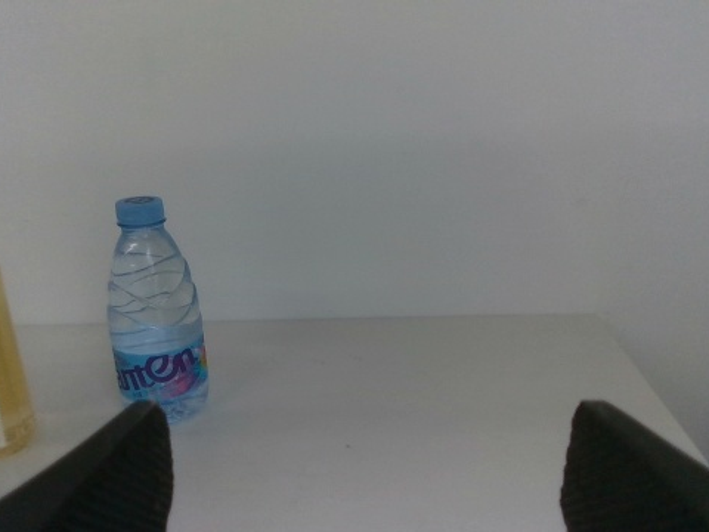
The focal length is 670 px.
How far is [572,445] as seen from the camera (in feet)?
0.38

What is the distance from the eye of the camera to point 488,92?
1.924ft

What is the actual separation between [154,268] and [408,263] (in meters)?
0.27

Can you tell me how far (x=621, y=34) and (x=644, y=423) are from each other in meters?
0.32

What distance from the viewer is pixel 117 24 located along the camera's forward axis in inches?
22.48

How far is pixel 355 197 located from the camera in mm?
623

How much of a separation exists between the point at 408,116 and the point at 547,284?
212 millimetres

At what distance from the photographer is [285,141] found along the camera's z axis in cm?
60.5

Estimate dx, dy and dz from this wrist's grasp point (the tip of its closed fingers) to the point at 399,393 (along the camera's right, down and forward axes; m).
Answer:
(0.032, 0.068, 0.405)

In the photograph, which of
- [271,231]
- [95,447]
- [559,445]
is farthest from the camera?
[271,231]

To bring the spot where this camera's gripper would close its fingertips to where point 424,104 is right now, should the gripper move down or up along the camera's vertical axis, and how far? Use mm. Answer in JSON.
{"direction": "up", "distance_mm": 174}

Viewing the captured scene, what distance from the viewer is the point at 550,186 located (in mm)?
616

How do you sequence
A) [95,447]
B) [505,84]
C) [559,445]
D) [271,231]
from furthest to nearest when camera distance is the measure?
1. [271,231]
2. [505,84]
3. [559,445]
4. [95,447]

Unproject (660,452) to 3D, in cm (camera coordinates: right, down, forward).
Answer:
(4.3, 2.6, 9.5)

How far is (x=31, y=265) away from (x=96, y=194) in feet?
0.34

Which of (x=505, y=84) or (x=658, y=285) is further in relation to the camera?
(x=658, y=285)

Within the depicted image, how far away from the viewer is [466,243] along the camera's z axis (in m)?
0.64

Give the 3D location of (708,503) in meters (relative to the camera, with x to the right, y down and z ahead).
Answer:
(0.043, 0.029, 0.082)

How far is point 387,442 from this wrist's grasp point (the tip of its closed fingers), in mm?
353

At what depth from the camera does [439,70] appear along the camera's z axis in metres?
0.58

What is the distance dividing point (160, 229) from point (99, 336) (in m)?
0.22

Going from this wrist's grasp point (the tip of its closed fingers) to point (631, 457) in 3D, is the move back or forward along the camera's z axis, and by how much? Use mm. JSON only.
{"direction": "back", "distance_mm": 23}

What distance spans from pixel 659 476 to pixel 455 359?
0.49m

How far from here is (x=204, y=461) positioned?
0.44 metres

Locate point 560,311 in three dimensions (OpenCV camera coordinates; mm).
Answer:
(201, 44, 661)

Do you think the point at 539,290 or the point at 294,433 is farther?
the point at 539,290

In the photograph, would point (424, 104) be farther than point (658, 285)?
No
